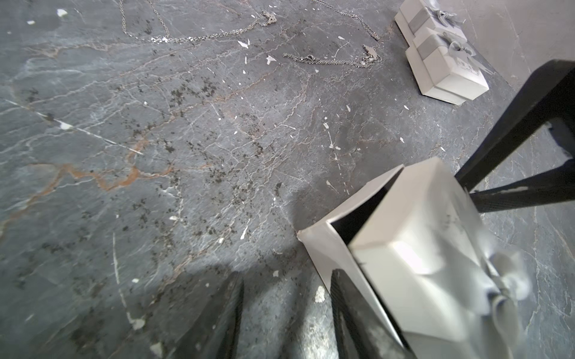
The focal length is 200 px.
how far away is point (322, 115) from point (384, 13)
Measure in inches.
~10.7 in
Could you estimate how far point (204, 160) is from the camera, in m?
~0.117 m
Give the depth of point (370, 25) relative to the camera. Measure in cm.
~27.7 cm
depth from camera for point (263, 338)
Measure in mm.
~93 mm
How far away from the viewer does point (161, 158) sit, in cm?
~10.9 cm
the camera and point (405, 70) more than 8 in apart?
yes
